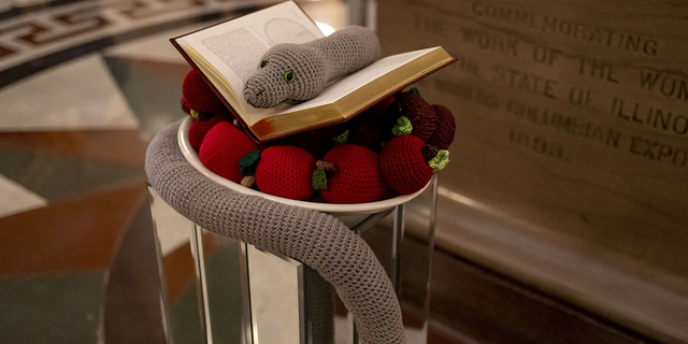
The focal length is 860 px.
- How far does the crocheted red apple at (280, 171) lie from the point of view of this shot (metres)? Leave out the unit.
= 0.955
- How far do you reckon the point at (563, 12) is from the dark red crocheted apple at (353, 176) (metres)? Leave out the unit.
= 0.584
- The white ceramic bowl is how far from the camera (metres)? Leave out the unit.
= 0.956
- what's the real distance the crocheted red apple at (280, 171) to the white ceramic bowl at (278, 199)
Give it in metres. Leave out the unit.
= 0.031
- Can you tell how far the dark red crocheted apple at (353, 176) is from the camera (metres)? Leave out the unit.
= 0.955
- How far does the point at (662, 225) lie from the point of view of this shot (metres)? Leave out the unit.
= 1.361
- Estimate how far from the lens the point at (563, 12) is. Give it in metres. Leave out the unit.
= 1.357
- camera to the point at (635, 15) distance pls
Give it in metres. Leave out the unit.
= 1.273
